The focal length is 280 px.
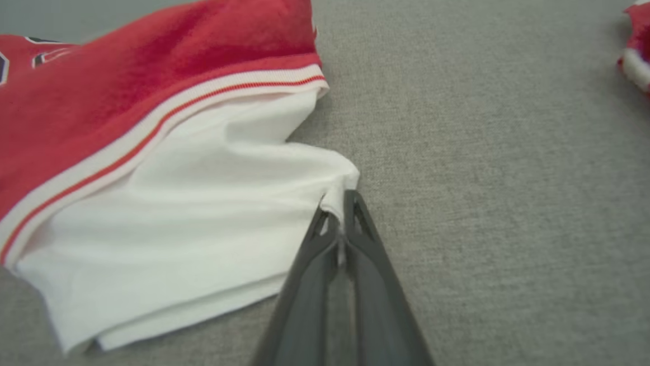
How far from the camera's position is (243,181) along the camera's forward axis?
112 millimetres

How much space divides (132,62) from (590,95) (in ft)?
0.718

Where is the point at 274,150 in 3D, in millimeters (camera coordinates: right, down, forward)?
(-20, -13, 112)

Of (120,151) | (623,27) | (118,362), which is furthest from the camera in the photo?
(623,27)

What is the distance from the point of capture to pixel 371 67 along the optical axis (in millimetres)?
161

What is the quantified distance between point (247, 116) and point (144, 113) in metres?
0.051

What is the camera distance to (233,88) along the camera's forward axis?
12.6 cm

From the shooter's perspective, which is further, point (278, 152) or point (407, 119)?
point (407, 119)

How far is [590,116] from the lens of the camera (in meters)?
0.119

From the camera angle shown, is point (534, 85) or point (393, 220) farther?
point (534, 85)

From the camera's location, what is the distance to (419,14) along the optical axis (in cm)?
19.5

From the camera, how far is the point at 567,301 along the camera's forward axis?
0.083 meters

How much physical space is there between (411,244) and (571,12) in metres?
0.206

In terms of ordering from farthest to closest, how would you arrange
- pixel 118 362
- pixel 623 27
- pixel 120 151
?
pixel 623 27
pixel 120 151
pixel 118 362

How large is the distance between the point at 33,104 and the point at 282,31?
4.68 inches

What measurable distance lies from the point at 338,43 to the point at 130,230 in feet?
0.522

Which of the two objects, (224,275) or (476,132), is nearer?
(224,275)

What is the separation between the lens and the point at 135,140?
12.1cm

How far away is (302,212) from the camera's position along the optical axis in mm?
103

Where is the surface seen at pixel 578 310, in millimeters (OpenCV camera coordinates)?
(77, 39, 81)

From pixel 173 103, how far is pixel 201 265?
2.93 inches

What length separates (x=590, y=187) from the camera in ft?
0.331

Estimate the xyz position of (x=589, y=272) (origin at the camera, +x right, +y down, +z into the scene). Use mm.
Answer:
(86, 29, 86)
